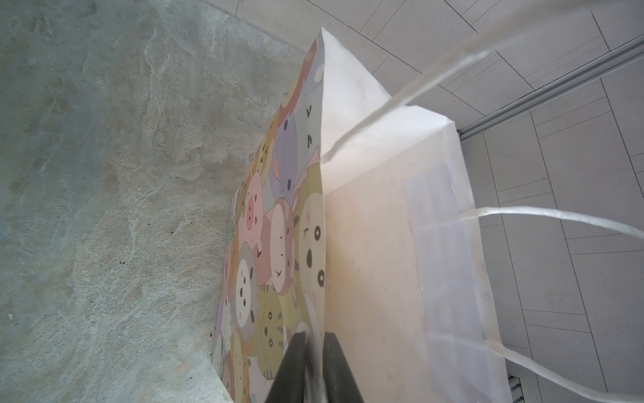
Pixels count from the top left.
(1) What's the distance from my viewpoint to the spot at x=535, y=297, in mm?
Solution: ~620 millimetres.
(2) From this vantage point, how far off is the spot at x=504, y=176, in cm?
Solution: ~71.0 centimetres.
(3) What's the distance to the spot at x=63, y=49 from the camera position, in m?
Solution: ~0.270 metres.
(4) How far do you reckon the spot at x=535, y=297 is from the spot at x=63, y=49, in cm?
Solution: ~106.2 centimetres.
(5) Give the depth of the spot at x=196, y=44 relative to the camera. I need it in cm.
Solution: ~35.8 centimetres.
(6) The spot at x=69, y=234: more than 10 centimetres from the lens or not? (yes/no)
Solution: Yes.
